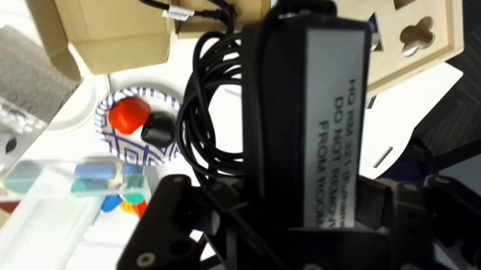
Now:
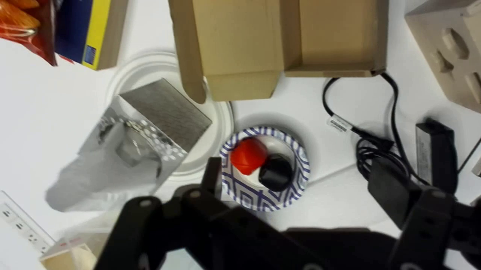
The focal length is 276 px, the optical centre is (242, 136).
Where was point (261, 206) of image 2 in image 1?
[147, 161]
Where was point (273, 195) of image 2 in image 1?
[159, 150]
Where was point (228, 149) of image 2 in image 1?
[104, 109]
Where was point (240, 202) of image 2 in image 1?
[124, 159]
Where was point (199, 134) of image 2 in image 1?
[64, 97]
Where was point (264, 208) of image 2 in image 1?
[150, 163]
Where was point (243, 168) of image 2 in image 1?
[123, 128]
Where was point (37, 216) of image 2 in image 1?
out of view
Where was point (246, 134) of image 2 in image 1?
[123, 95]
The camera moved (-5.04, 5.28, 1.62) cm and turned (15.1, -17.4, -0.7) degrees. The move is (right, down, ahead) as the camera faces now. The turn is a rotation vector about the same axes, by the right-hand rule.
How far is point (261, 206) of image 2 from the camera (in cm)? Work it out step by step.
Match in image 1: (147, 161)
Lens distortion: small
Corrected for the turn = (147, 161) rotated by (-15.1, 17.4, 0.7) degrees = (231, 234)
Disparity in x = 231 - 261 = -30 px
Pixels from centre = 231 - 242 = -11 px
Depth = (focal length * move right - pixels from centre * move ahead) / disparity = (276 * (-5.04) - (-11) * 1.62) / (-30) = (-1391.04 - (-17.82)) / (-30) = -1373.22 / (-30) = 45.8 cm
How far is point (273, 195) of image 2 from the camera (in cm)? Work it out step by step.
Match in image 1: (159, 150)
Lens distortion: small
Corrected for the turn = (159, 150) rotated by (-15.1, 17.4, 0.7) degrees = (243, 223)
Disparity in x = 243 - 273 = -30 px
Pixels from centre = 243 - 242 = 1 px
Depth = (focal length * move right - pixels from centre * move ahead) / disparity = (276 * (-5.04) - 1 * 1.62) / (-30) = (-1391.04 - 1.62) / (-30) = -1392.66 / (-30) = 46.4 cm
